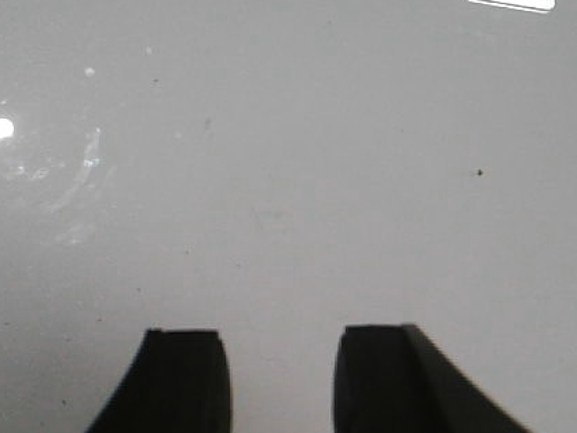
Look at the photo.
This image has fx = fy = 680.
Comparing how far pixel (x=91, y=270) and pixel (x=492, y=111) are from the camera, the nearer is pixel (x=91, y=270).
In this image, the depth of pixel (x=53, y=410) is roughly 280 millimetres.
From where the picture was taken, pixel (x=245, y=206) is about 337 millimetres away.
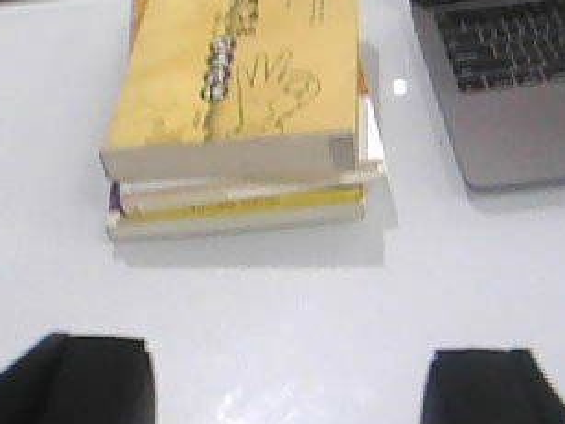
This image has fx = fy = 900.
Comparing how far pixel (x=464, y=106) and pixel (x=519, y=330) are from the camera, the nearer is pixel (x=519, y=330).
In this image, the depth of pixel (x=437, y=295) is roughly 487 millimetres.
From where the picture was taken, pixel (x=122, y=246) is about 541 millimetres away.
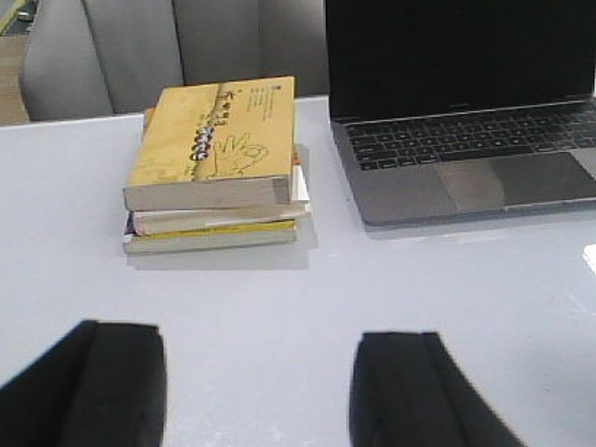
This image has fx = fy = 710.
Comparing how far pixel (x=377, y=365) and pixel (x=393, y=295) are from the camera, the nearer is pixel (x=377, y=365).
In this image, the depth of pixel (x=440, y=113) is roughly 814 millimetres.
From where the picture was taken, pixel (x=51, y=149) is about 808 millimetres away.
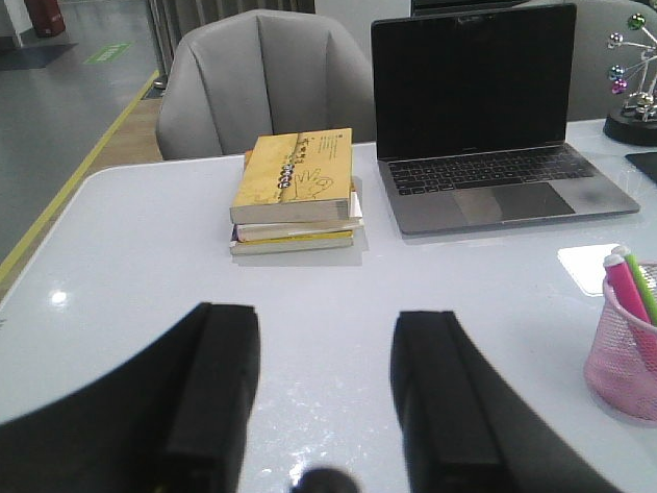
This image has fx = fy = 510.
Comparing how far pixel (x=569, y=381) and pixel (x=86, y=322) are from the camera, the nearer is pixel (x=569, y=381).
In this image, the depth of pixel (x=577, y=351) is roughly 475 millimetres.
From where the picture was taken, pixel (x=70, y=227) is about 723 millimetres away.
